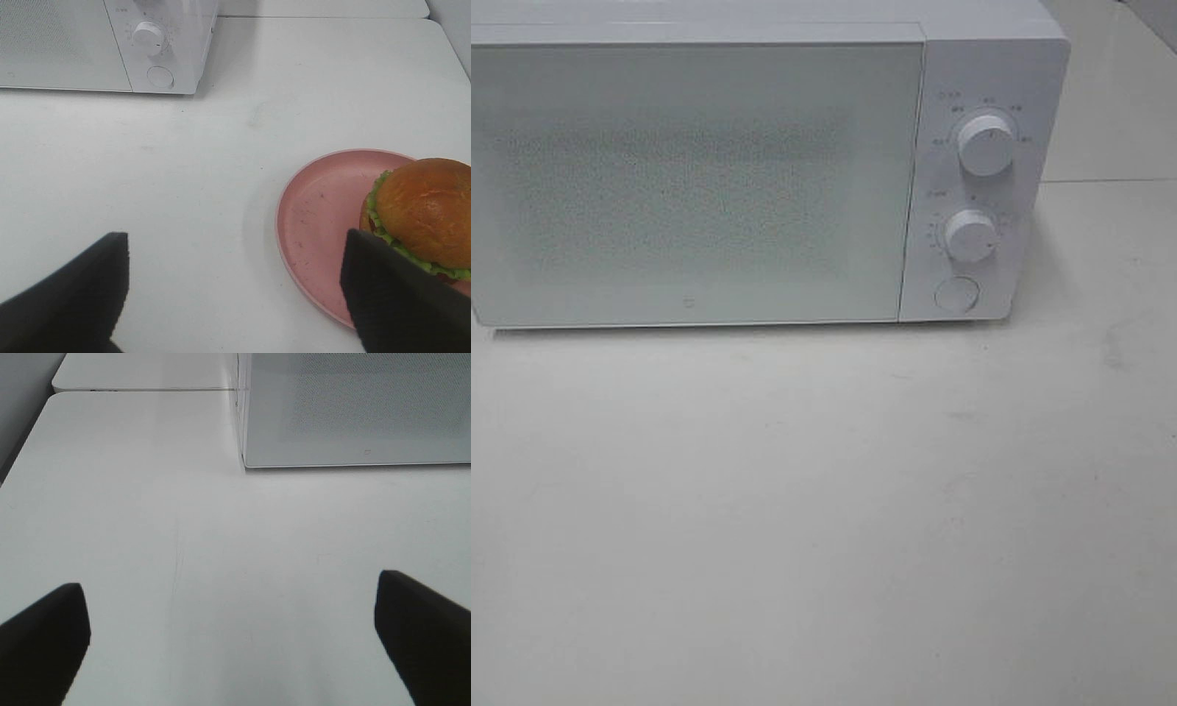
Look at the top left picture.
Q: For alignment with the round pink plate at (324,220), is a left correction of the hand required?
A: No.
Q: What is the depth gap between the gripper fingertips and the burger at (425,213), along the approach direction only in centimetres?
A: Roughly 15.8 cm.
Q: Would the gripper still be short of the round pink plate at (324,220) after advancing 20 cm in the direction it points?
A: Yes.
Q: Is the burger at (425,213) on the left or right of the gripper as seen in the photo?
A: Right.
